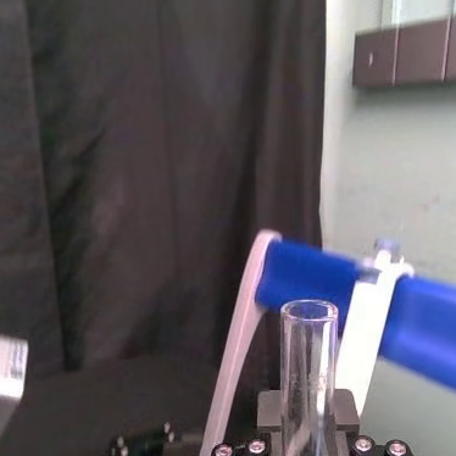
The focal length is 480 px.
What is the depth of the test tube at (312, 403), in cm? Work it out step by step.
Physical size ≈ 1.5 cm
Opposite edges: (281, 403), (332, 403)
Size in the image = 332 - 281 = 51 px
Distance from the camera = focal length * physical size / size in the image = 480 * 1.5 / 51 = 14.1 cm
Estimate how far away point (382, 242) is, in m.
0.365
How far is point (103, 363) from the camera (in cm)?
75.7
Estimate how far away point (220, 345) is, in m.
0.882
